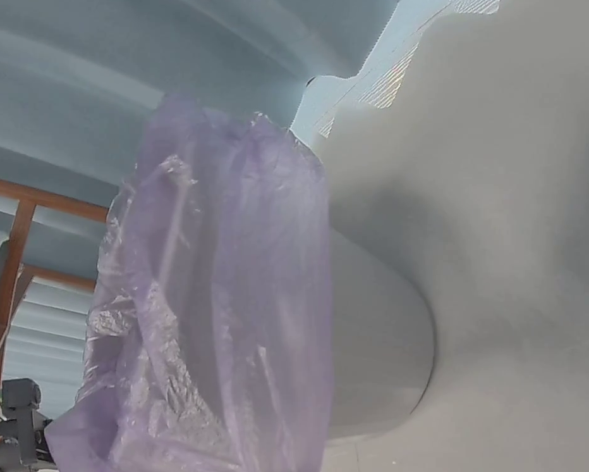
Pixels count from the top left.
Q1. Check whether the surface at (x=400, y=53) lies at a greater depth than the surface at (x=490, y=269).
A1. yep

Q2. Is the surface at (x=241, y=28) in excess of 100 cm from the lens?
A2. nope

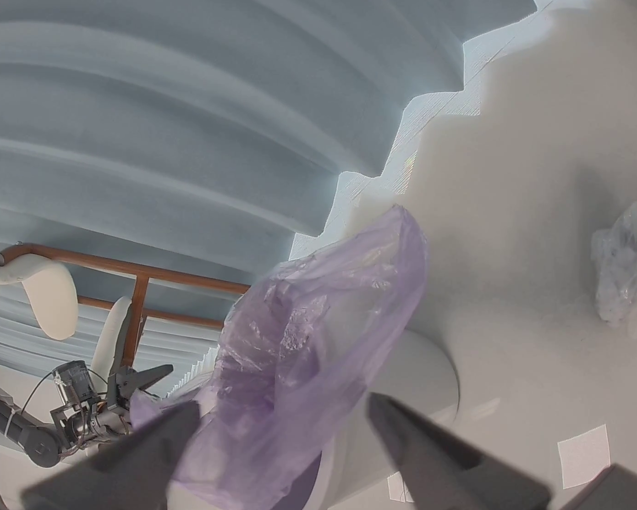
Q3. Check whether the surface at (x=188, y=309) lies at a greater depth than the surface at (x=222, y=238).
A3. yep

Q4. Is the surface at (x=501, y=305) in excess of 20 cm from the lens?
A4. yep

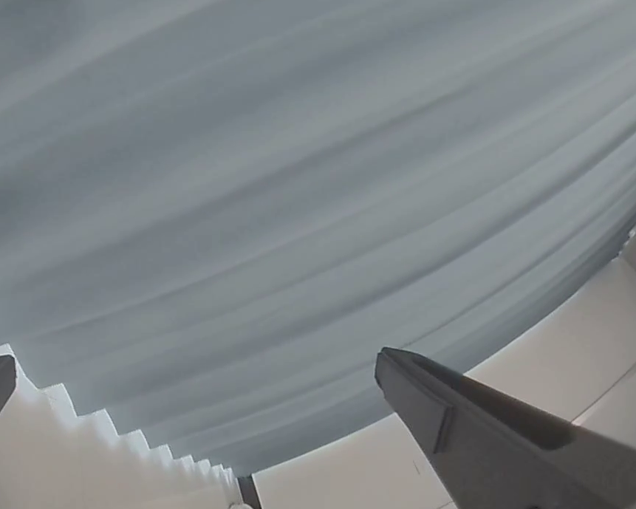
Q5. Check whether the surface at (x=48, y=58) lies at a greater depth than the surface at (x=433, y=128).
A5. nope

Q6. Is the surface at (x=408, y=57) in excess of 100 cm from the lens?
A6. nope

